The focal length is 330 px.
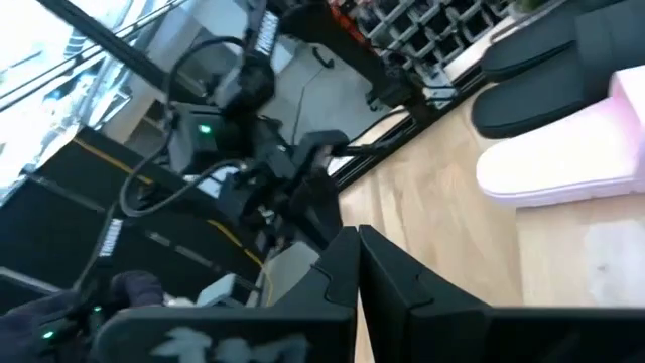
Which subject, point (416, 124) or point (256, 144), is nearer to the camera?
point (256, 144)

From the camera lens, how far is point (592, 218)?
0.931 ft

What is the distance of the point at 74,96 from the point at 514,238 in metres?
4.24

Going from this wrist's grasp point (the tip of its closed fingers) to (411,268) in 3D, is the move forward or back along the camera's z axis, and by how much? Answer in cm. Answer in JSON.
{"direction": "back", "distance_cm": 3.6}

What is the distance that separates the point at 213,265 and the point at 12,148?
2148 millimetres

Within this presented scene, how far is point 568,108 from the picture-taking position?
1.031 feet

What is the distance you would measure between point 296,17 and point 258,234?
15.03 inches

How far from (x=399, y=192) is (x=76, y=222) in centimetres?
210.4

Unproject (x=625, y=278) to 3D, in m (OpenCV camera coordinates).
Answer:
(0.239, 0.075, 0.256)

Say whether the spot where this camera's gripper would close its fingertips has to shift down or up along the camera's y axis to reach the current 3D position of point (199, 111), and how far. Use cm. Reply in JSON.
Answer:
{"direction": "up", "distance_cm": 9.9}

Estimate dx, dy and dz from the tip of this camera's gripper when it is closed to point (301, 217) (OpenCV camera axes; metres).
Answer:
(-0.035, 0.018, 0.250)

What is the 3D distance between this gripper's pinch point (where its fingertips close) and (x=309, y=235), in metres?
0.26

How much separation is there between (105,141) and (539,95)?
103.08 inches

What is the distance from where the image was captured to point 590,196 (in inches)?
10.80

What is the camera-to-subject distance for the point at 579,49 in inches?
12.16

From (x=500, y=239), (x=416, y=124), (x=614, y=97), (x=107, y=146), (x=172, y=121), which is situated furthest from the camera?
(x=107, y=146)

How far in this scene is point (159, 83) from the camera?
0.71 m

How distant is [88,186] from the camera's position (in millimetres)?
2102

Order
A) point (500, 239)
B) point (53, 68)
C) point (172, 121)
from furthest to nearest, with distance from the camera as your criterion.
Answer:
1. point (53, 68)
2. point (500, 239)
3. point (172, 121)

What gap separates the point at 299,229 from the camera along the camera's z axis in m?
0.37

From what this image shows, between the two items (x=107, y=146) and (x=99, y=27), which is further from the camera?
(x=107, y=146)

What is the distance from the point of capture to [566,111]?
12.44 inches

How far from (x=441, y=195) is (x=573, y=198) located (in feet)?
1.17

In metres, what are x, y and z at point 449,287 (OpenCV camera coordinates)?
(0.025, 0.021, 0.064)

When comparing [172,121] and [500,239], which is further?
[500,239]

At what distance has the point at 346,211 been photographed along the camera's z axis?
881 mm

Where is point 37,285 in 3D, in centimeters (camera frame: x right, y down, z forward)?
(-155.1, 55.3, 175.1)
